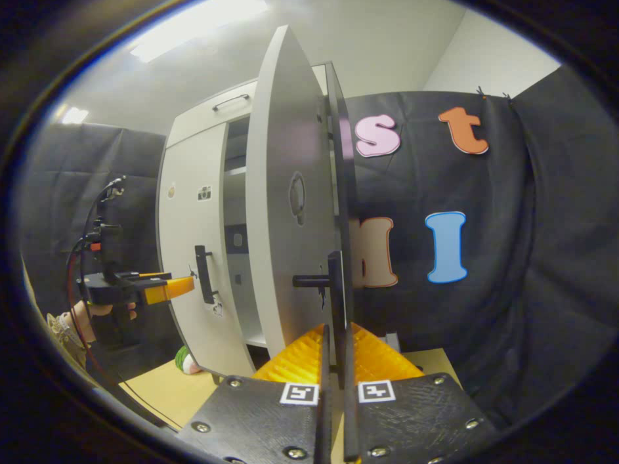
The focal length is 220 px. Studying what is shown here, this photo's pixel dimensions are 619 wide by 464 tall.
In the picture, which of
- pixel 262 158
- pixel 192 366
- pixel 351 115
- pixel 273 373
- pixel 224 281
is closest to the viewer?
pixel 273 373

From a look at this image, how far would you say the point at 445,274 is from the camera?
1.804 feet

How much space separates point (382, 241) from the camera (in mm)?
638

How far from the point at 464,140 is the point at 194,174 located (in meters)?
0.780

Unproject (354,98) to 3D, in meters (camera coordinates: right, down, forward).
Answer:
(0.162, -0.630, 0.693)

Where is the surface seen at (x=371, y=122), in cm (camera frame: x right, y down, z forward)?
(21.4, -46.5, 65.8)

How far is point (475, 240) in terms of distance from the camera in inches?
19.65

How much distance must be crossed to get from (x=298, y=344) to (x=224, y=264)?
269 millimetres

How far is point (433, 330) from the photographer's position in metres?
0.562

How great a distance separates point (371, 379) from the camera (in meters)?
0.069

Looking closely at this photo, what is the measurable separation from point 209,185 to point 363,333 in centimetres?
35.6

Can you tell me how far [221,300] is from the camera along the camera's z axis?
1.148 feet

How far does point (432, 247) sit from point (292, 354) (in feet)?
2.012

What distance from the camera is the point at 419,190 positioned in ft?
1.928

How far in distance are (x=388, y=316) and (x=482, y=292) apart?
1.124ft

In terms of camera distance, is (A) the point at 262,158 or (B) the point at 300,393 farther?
(A) the point at 262,158

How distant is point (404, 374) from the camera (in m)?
0.069

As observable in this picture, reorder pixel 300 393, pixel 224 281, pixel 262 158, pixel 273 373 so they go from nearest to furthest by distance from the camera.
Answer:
pixel 300 393 → pixel 273 373 → pixel 262 158 → pixel 224 281

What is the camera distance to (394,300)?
0.620 m

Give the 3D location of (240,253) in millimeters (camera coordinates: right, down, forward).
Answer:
(-255, 85, 743)

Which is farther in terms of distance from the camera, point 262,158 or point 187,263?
point 187,263

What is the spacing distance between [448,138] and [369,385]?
77.7 cm
